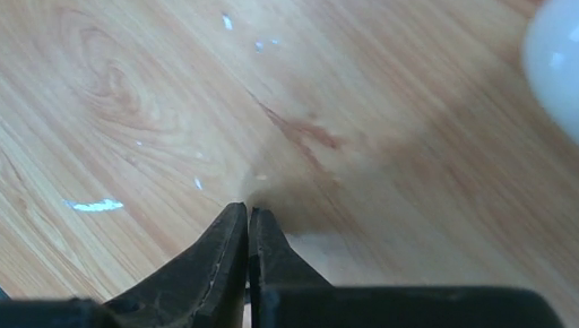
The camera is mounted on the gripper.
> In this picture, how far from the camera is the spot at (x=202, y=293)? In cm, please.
8.0 cm or so.
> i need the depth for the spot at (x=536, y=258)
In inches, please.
Maybe 4.7 in.
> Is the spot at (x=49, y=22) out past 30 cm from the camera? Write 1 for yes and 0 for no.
0
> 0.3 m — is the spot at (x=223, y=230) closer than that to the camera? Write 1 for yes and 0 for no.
1
